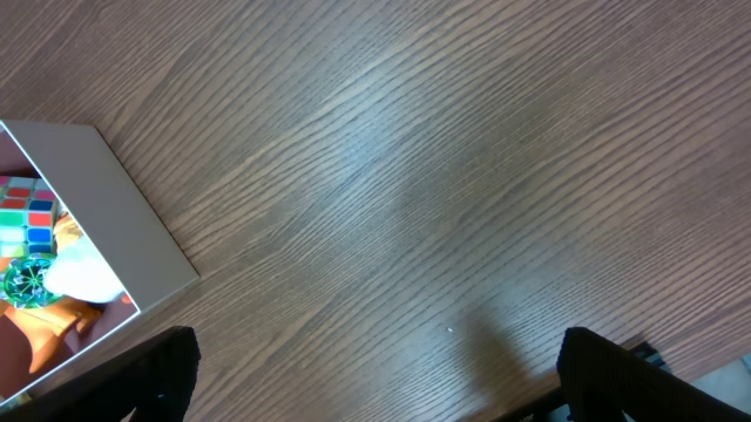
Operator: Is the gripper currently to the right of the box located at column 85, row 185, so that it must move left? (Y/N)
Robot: Y
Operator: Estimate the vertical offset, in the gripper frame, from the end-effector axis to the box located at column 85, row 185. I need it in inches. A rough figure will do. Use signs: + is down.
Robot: 2
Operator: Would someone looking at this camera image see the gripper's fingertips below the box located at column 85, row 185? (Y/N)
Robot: Y
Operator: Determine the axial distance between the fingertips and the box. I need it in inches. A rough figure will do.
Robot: 9
